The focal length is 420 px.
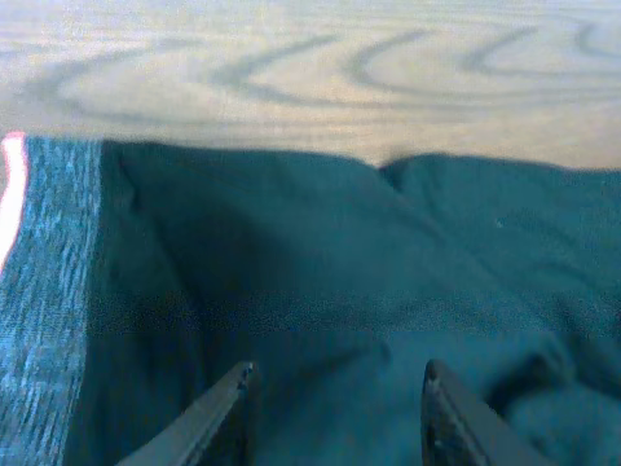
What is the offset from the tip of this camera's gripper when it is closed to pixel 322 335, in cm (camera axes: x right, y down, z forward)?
(0.2, 1.9, 12.1)

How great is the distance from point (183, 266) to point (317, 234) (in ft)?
0.245

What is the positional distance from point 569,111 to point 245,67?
26.6cm

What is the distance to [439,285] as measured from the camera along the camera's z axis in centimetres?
23.8

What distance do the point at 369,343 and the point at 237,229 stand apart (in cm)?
9.4

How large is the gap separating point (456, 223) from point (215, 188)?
0.150 meters

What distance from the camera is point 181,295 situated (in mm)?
216

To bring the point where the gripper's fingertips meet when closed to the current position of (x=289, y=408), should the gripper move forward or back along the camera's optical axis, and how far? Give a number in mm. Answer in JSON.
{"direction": "forward", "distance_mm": 103}

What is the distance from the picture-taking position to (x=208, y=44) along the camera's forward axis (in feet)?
0.984

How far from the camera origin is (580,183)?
29.7cm

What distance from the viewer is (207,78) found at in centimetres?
28.5

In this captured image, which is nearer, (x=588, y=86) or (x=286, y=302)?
(x=286, y=302)

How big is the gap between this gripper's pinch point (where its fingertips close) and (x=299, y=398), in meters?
0.115

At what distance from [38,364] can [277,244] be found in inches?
4.83

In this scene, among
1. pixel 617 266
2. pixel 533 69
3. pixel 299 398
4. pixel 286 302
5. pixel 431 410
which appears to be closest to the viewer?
pixel 431 410

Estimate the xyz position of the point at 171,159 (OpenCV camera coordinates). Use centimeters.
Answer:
(-8.1, -4.3, 25.1)

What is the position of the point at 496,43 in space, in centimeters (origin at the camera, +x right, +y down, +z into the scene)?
(16.5, -16.9, 36.2)

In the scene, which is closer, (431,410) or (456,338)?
(431,410)

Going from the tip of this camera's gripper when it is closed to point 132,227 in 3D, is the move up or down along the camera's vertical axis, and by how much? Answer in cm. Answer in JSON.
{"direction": "up", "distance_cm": 3.7}

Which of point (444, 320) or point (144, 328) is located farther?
point (444, 320)

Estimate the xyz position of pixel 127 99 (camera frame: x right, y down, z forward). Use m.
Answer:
(-0.113, -0.083, 0.266)

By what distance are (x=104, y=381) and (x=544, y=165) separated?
0.309m

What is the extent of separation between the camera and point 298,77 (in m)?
0.300

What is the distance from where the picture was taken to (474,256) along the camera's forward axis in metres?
0.254

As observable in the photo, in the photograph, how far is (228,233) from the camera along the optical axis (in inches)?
9.18

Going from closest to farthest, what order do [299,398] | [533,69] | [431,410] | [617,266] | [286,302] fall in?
[431,410] < [299,398] < [286,302] < [617,266] < [533,69]

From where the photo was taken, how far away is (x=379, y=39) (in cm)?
33.5
